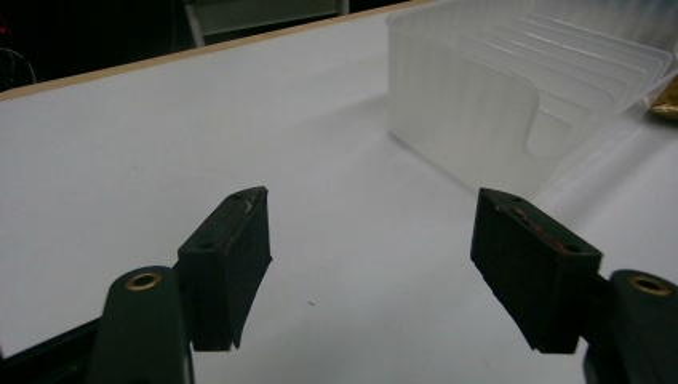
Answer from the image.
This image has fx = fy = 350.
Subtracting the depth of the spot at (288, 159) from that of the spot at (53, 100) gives 0.065 metres.
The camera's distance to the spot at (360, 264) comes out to 0.206 metres.
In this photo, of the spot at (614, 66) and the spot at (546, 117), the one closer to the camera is the spot at (546, 117).
